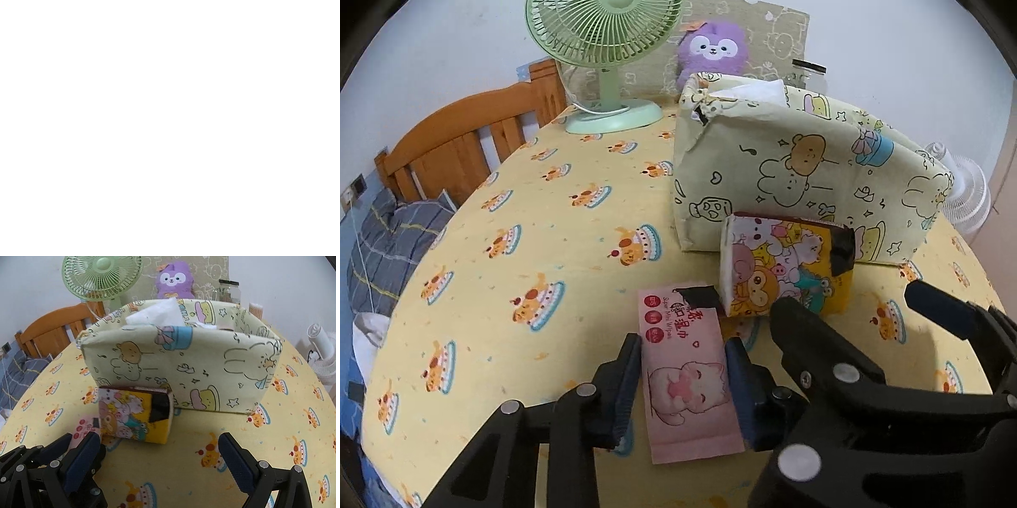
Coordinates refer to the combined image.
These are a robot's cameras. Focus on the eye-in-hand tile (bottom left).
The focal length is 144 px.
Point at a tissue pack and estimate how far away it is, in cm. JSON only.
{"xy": [134, 416], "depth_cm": 13.0}
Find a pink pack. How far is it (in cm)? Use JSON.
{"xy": [83, 426], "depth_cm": 16.6}
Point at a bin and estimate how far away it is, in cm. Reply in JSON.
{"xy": [183, 363], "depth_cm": 11.9}
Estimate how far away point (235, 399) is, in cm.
13.3
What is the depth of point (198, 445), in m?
0.135
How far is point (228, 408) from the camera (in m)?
0.144
